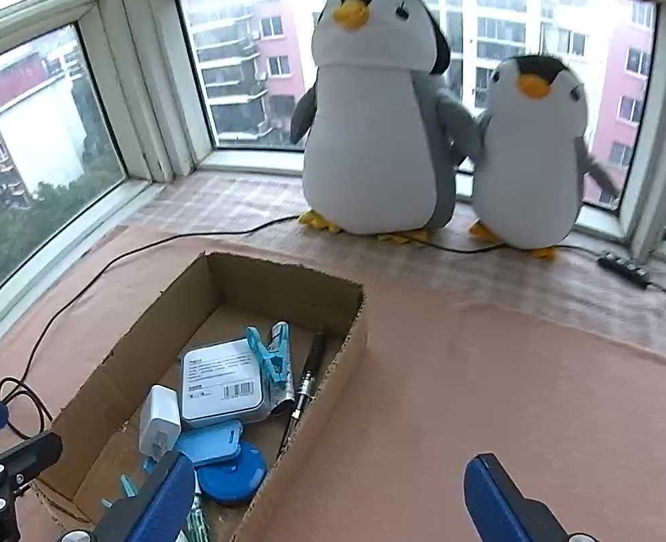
**Estimate the true distance between pixel (25,460) and pixel (236,301). (in cm)**
26.8

**Estimate the true distance between pixel (91,461) and pixel (240,204). (in cm)**
39.6

**Estimate the true distance between pixel (393,528) and pixel (520,384). (in cm)**
15.8

